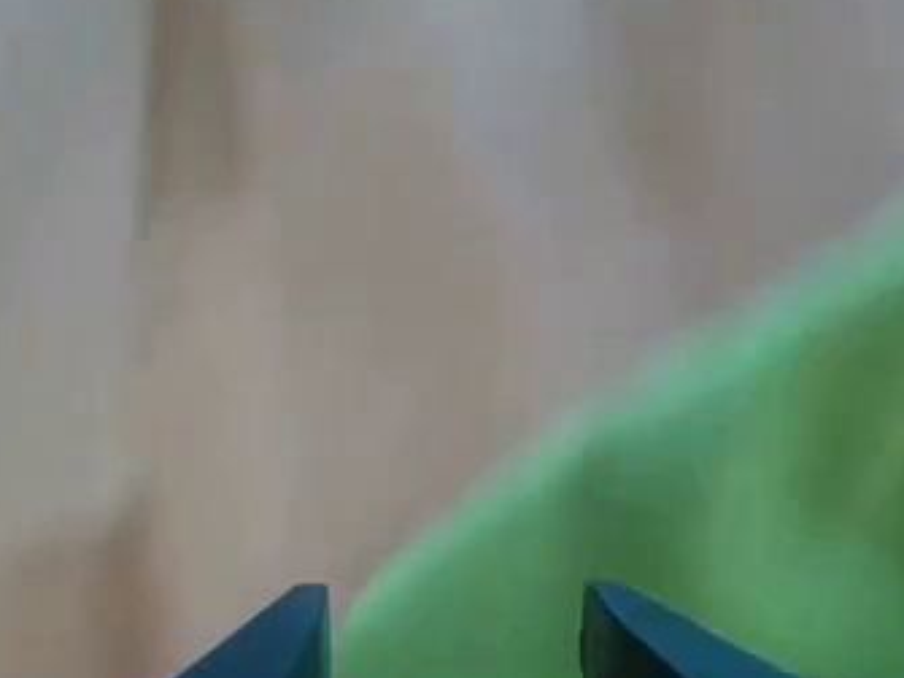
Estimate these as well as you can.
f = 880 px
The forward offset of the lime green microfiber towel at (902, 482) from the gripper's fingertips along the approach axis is 3.9 centimetres.
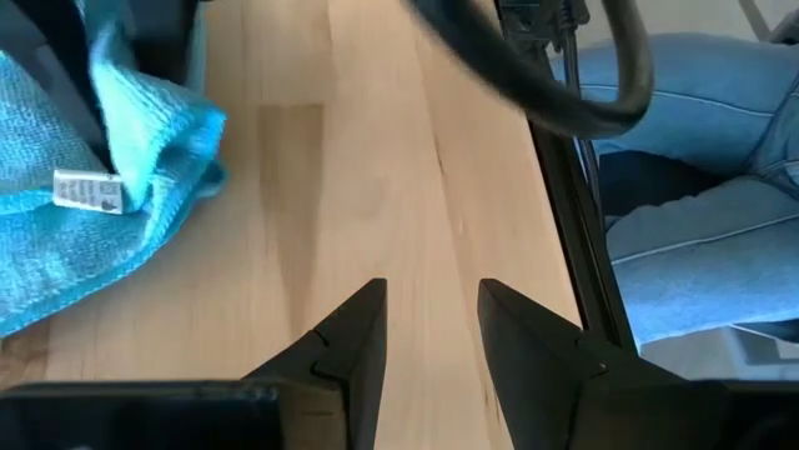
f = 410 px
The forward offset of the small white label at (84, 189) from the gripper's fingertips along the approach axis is 4.7 centimetres.
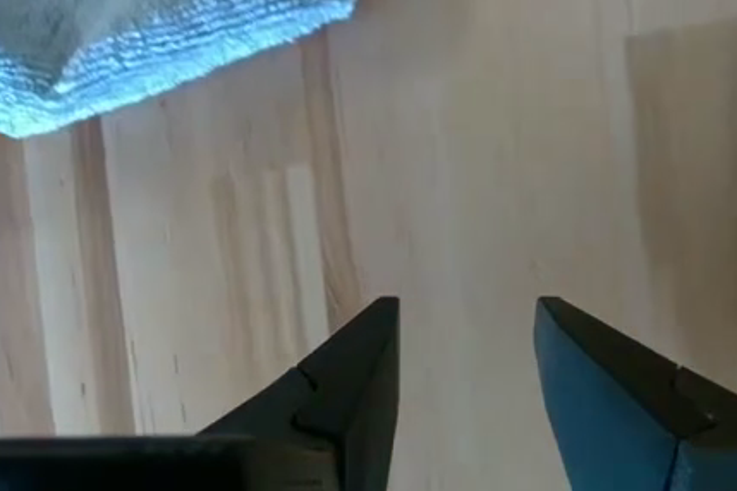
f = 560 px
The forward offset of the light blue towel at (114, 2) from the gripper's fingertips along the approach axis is 8.6 centimetres.
